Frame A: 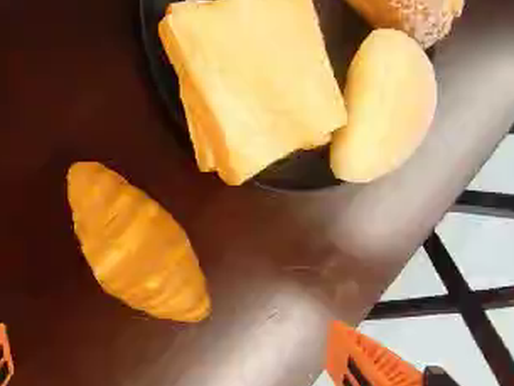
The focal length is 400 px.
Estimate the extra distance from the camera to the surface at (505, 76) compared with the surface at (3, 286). 22.9 cm
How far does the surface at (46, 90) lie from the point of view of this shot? 25.8 cm
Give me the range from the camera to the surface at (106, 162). 27.9 cm
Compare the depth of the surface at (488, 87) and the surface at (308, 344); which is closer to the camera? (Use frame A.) the surface at (308, 344)
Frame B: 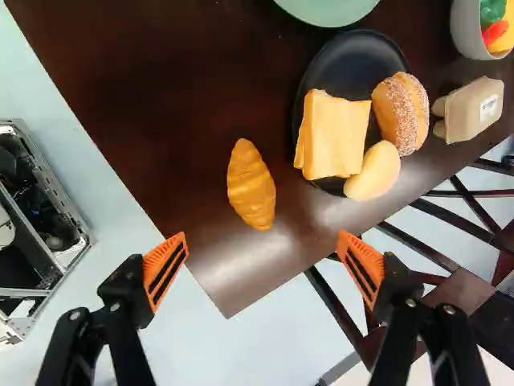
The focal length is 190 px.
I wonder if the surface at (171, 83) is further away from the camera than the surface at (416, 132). no
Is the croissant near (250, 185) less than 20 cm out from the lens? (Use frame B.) no
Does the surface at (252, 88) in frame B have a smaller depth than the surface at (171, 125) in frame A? yes
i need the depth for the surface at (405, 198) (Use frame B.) 44.0 cm
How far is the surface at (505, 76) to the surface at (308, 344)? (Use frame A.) 33.1 cm
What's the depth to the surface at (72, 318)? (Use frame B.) 9.6 cm
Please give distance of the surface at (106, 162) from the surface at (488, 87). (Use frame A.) 38.1 cm
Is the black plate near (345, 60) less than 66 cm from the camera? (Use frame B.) yes
